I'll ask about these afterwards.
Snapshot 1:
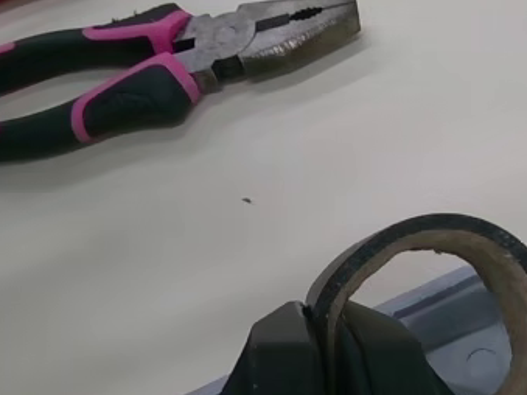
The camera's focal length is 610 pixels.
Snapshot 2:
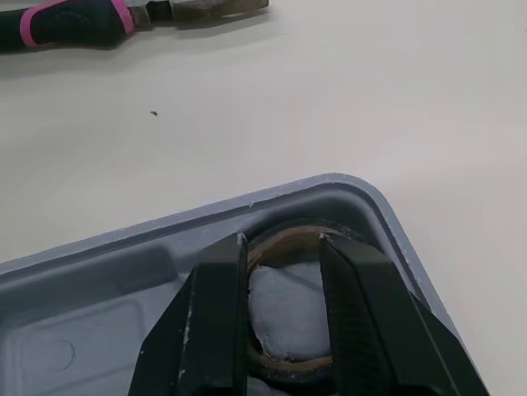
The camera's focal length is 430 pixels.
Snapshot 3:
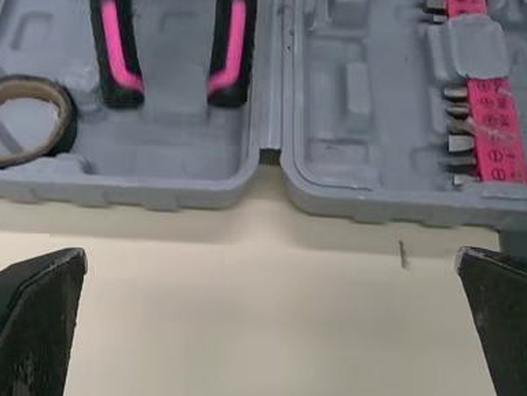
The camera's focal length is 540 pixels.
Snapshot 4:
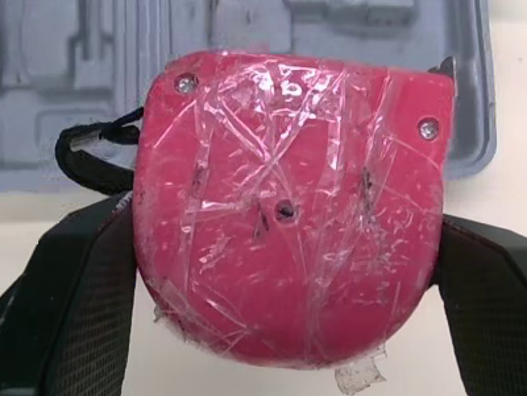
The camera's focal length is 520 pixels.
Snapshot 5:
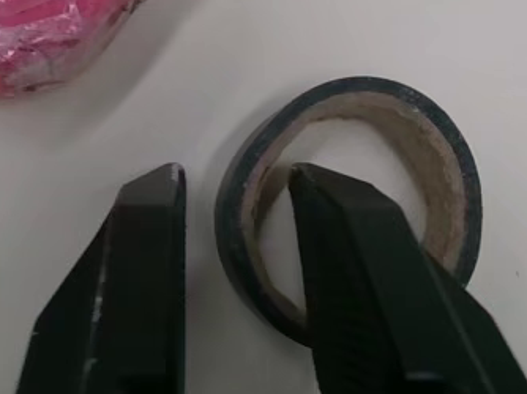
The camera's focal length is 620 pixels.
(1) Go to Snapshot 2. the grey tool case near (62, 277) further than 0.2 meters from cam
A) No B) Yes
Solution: A
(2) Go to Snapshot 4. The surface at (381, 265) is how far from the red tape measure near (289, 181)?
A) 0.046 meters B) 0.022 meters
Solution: B
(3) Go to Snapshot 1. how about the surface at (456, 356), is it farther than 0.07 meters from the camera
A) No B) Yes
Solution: B
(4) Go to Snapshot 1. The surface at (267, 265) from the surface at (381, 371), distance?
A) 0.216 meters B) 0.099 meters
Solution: B
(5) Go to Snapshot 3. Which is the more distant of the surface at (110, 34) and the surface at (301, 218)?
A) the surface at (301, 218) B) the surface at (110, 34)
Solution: A
